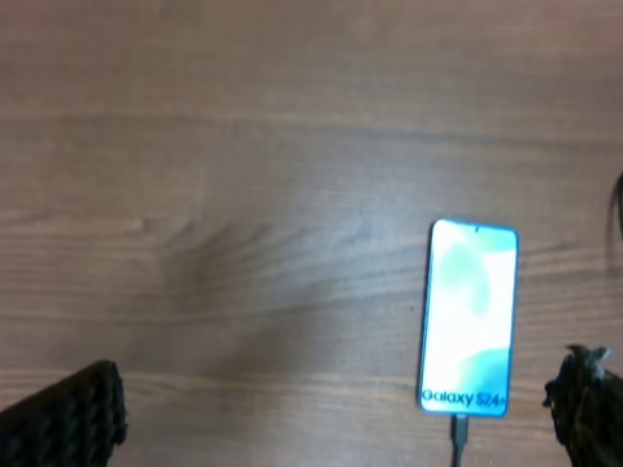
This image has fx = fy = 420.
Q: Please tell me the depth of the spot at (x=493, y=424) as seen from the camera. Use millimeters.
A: 347 mm
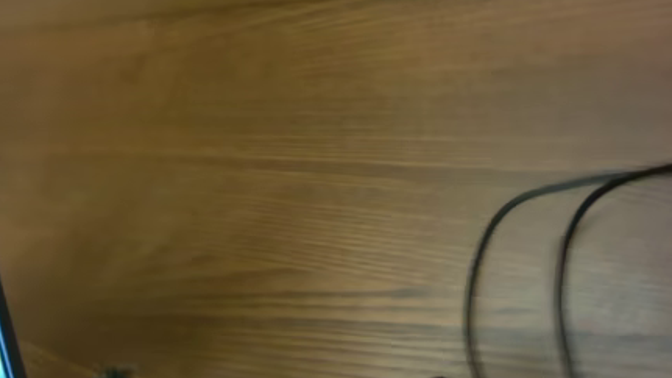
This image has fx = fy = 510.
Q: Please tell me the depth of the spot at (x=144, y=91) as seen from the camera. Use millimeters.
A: 534 mm
